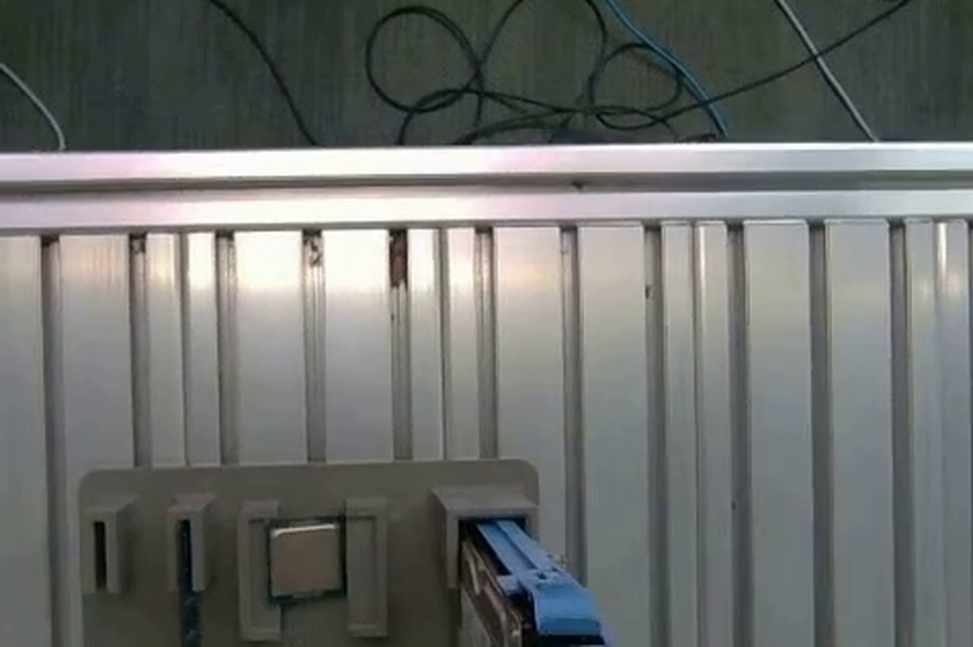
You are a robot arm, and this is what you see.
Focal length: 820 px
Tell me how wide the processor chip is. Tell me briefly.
The processor chip has a width of 32 mm.
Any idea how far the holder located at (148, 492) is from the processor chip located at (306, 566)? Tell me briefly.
Straight-line distance, the holder to the processor chip: 79 mm.
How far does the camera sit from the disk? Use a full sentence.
The camera sees the disk at a depth of 226 mm.
